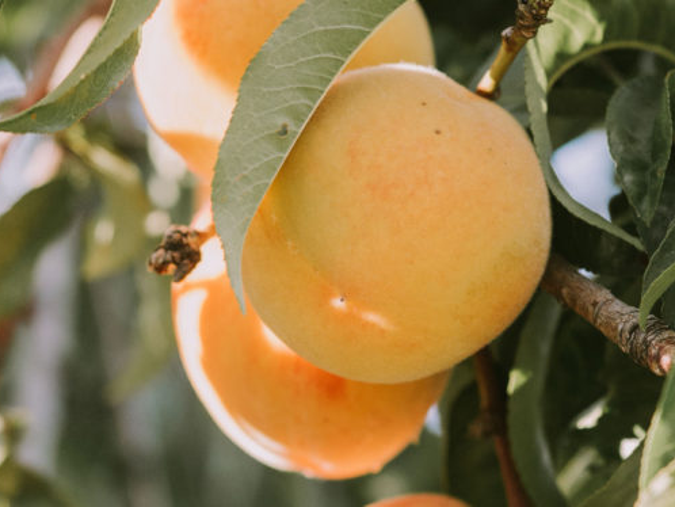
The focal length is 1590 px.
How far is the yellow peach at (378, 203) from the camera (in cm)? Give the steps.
Endpoints: (396, 63), (396, 383)
True size ≈ 6.5 cm
Size in the image = 383 - 63 = 320 px
Distance from the camera = focal length · true size / size in the image = 1590 · 6.5 / 320 = 32.3 cm
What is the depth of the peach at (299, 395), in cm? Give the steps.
Endpoints: (171, 285), (419, 433)
True size ≈ 6.9 cm
Size in the image = √((419 - 171)² + (433 - 285)²) = 289 px
Distance from the camera = focal length · true size / size in the image = 1590 · 6.9 / 289 = 38.0 cm
